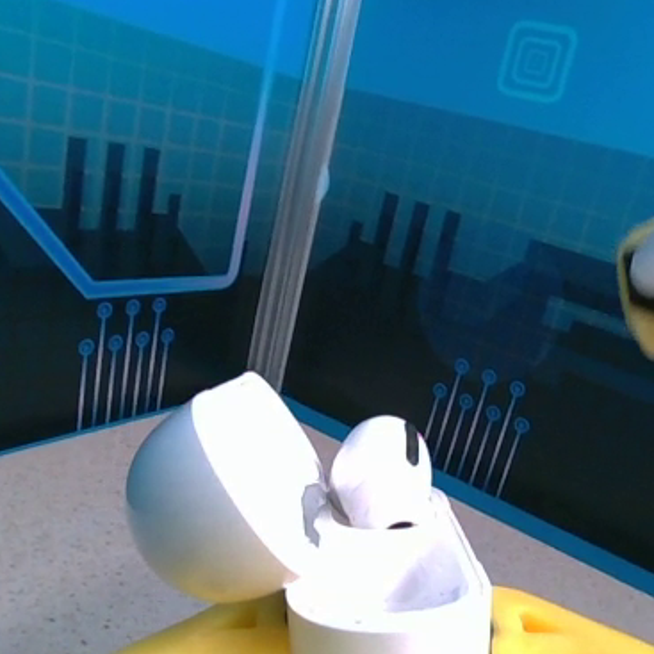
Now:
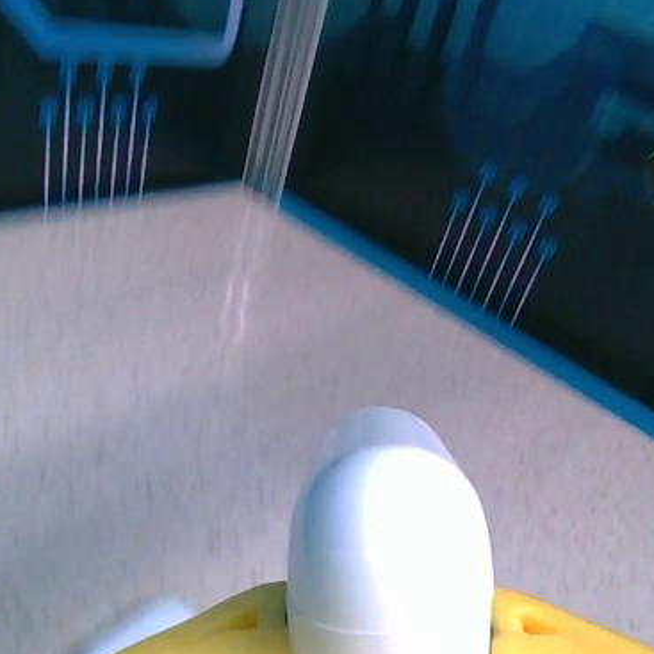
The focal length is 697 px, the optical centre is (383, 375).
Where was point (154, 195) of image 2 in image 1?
[168, 405]
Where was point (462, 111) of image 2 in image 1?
[435, 316]
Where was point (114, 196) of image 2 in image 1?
[137, 409]
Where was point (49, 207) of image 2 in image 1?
[81, 424]
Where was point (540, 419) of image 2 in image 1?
[536, 581]
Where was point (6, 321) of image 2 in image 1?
[58, 531]
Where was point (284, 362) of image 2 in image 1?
hidden
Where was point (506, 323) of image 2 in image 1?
[493, 495]
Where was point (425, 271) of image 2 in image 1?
hidden
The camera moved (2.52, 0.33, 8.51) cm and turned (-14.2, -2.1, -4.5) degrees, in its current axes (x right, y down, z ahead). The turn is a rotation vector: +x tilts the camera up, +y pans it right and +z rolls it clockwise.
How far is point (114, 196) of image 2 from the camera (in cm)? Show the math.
Match in image 1: (137, 409)
Lens distortion: small
Without the rotation = (137, 409) rotated by (14.2, 2.1, 4.5) degrees = (165, 216)
Disparity in x = 165 - 114 = 51 px
Pixels from centre = 165 - 383 = -218 px
Depth = (focal length * move right - pixels from centre * move ahead) / disparity = (697 * 2.52 - (-218) * 8.51) / 51 = (1756.44 - (-1855.18)) / 51 = 3611.62 / 51 = 70.8 cm
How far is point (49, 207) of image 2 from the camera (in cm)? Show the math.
Match in image 1: (81, 424)
Lens distortion: small
Without the rotation = (81, 424) rotated by (14.2, 2.1, 4.5) degrees = (110, 227)
Disparity in x = 110 - 49 = 61 px
Pixels from centre = 110 - 383 = -273 px
Depth = (focal length * move right - pixels from centre * move ahead) / disparity = (697 * 2.52 - (-273) * 8.51) / 61 = (1756.44 - (-2323.23)) / 61 = 4079.67 / 61 = 66.9 cm
